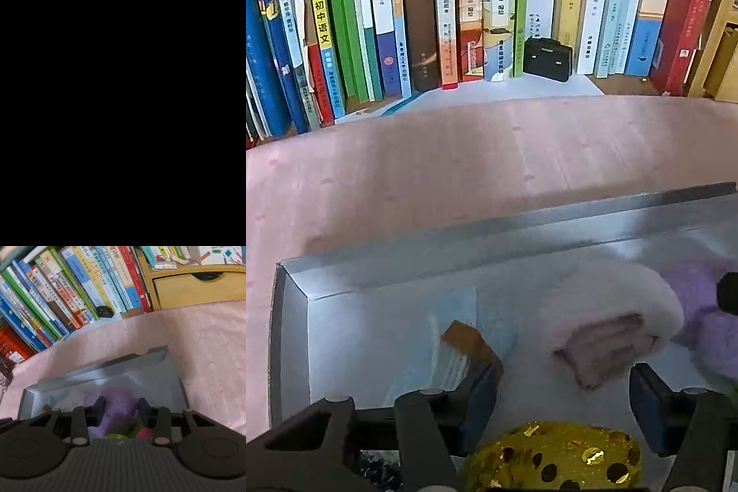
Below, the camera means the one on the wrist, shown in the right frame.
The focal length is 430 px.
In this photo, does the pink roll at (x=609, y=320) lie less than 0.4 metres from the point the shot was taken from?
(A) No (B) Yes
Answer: (B) Yes
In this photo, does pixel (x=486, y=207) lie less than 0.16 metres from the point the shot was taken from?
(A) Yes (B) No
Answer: (B) No
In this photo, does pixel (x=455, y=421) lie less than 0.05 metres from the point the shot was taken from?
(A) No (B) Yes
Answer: (A) No
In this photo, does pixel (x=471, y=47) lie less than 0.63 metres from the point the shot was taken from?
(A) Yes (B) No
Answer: (A) Yes
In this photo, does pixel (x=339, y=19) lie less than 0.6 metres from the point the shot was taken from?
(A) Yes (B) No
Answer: (A) Yes
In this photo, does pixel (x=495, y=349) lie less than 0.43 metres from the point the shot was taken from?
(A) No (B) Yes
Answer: (B) Yes
